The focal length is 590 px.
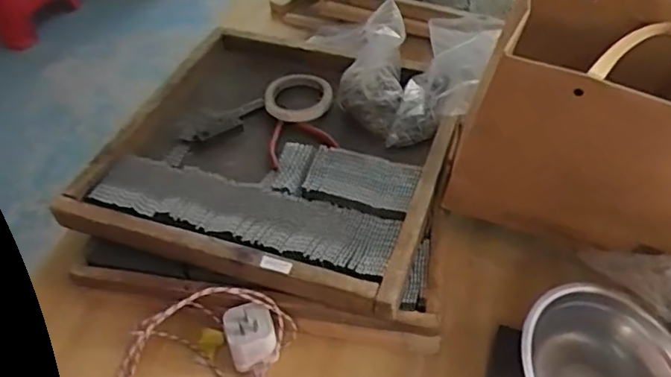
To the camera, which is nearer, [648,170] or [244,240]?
[648,170]

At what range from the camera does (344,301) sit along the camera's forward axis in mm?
589

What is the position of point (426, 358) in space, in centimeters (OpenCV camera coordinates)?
(9.5, 17.8, 61.6)

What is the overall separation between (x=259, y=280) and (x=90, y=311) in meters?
0.209

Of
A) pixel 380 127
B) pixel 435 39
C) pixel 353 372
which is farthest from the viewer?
pixel 435 39

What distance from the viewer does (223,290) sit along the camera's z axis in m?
0.595

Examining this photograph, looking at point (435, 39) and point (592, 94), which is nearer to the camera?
point (592, 94)

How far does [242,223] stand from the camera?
2.137 feet

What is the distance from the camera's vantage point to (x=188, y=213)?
668 mm

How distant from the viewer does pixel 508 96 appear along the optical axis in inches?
19.74

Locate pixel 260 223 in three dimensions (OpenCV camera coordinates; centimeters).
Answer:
(-8.3, 3.8, 65.1)

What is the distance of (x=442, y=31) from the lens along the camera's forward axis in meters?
0.848

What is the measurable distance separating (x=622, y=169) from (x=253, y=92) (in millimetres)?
497

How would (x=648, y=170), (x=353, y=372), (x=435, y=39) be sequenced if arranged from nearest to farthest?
(x=648, y=170) → (x=353, y=372) → (x=435, y=39)

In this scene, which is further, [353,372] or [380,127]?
[380,127]

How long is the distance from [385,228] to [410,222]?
0.029 meters

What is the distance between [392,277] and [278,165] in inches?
8.81

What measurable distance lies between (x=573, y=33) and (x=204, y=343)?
0.494 metres

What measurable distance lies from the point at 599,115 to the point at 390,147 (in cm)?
30.7

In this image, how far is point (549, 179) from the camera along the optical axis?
1.851ft

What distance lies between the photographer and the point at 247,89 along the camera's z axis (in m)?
0.840

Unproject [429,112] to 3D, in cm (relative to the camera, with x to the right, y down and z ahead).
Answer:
(12.1, -9.8, 76.1)

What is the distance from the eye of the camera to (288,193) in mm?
687
